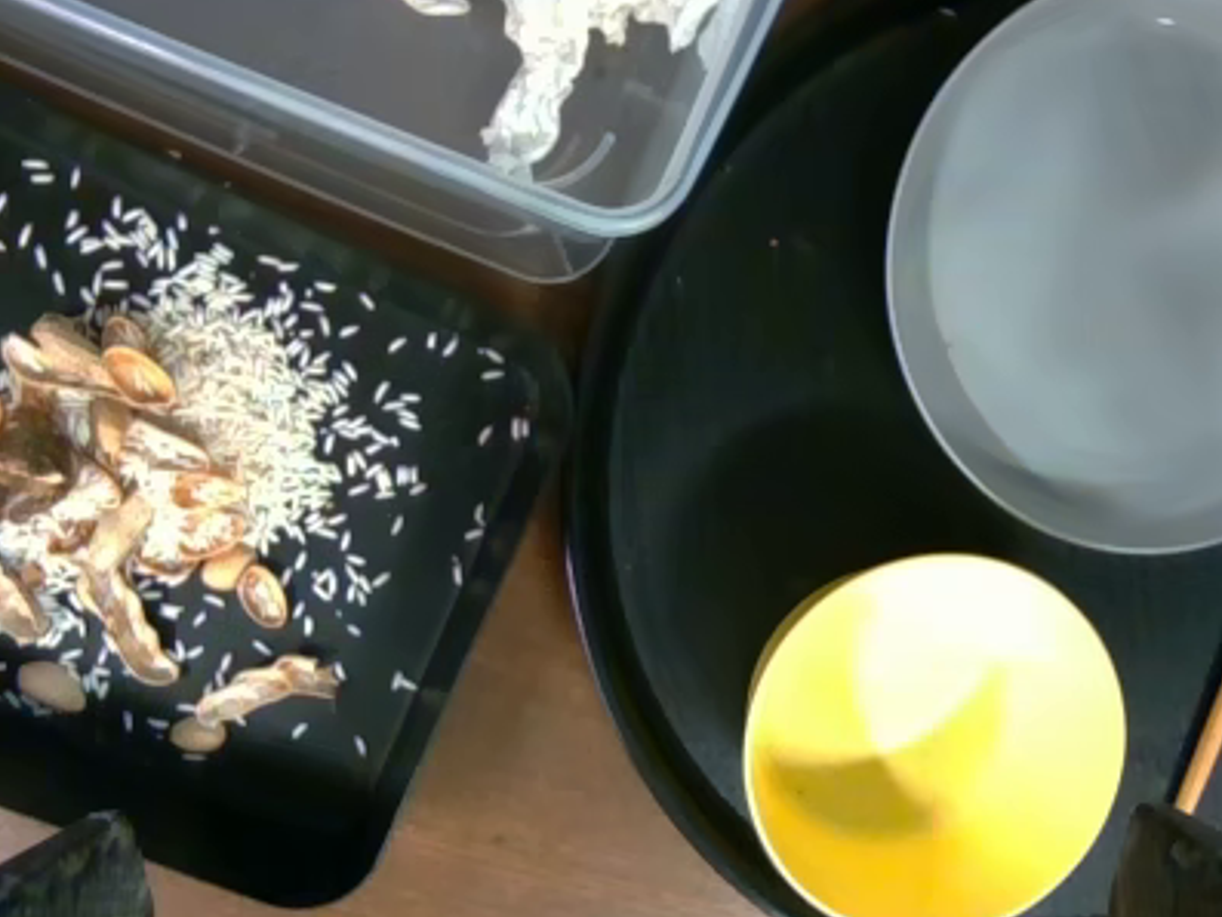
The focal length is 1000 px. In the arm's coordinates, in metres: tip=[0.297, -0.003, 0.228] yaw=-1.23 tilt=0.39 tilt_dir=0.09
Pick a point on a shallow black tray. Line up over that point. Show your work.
Shallow black tray: at (764, 478)
Spot straight below the gripper: (565, 558)
Offset right in the picture ≈ 0.066 m
Offset up in the picture ≈ 0.025 m
Picture right, in the arm's axes = (cos(yaw), sin(yaw)) = (cos(-1.23), sin(-1.23)) = (0.334, -0.942)
Picture up, in the arm's axes = (-sin(yaw), cos(yaw)) = (0.942, 0.334)
Move = offset right × picture right + offset up × picture up = 0.066 × (0.334, -0.942) + 0.025 × (0.942, 0.334) = (0.046, -0.054) m
New position = tip + move = (0.297, -0.003) + (0.046, -0.054) = (0.343, -0.057) m
Length of the move = √(0.046² + (-0.054)²) = 0.071 m
Lined up before moving (within 0.02 m)? 0.071 ≥ 0.02, so no
